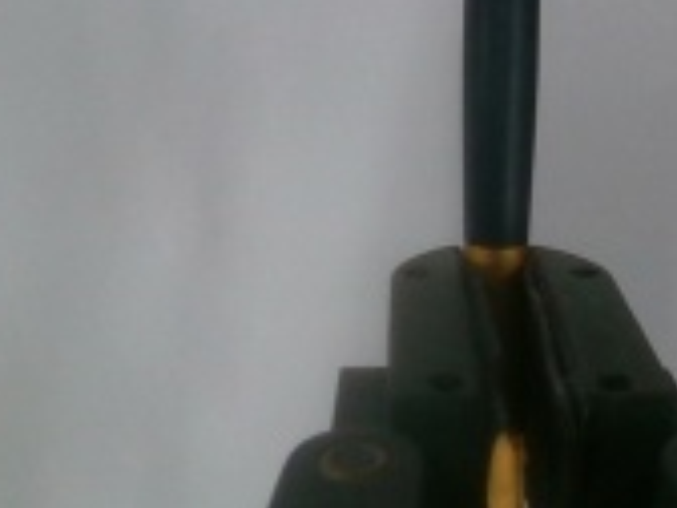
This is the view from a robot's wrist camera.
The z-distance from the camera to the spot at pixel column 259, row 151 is 7.0 inches.
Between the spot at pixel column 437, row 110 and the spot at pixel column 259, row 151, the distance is 1.5 inches.
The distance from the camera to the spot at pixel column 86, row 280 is 6.8 inches.
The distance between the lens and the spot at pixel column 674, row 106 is 7.2 inches.
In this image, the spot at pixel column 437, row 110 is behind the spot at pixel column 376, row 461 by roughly 4.4 inches.
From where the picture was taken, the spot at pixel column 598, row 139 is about 7.2 inches away.
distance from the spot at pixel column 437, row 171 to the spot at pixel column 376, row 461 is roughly 4.6 inches
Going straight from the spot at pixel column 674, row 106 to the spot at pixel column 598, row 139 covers 0.7 inches.
